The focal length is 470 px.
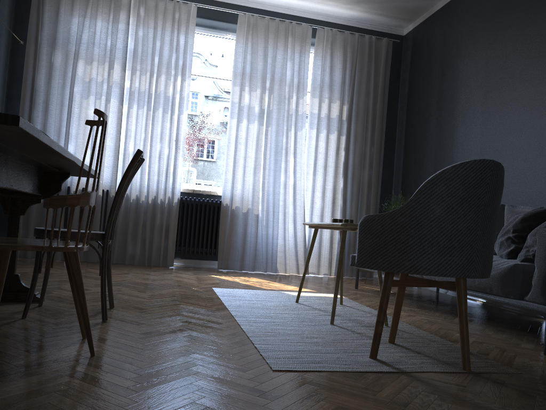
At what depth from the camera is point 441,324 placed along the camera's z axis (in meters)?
2.80

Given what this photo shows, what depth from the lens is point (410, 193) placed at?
5276 mm

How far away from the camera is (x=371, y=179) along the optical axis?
545 cm

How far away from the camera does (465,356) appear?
181cm

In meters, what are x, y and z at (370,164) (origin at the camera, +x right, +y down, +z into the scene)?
(1.13, -0.56, 5.46)

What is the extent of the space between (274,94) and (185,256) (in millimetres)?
2020

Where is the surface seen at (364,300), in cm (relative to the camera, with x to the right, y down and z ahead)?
(69, 66, 357)

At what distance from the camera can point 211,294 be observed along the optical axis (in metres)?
3.23

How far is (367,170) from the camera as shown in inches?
212

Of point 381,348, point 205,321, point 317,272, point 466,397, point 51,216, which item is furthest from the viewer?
point 317,272

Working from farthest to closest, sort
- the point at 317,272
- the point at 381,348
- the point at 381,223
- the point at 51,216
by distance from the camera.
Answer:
1. the point at 317,272
2. the point at 51,216
3. the point at 381,348
4. the point at 381,223

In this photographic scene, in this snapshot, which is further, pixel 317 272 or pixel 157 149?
pixel 317 272

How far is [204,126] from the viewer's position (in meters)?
4.98

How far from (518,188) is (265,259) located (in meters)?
2.53

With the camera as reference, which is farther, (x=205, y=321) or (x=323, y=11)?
(x=323, y=11)

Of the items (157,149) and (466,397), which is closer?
(466,397)

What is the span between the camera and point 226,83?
5.46 metres

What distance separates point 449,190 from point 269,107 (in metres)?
3.59

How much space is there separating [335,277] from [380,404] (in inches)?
153

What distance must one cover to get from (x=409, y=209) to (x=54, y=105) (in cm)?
409

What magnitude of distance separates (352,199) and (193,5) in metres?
2.70

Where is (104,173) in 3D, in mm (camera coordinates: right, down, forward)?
(-1709, -394, 4803)

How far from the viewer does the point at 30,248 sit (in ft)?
4.80
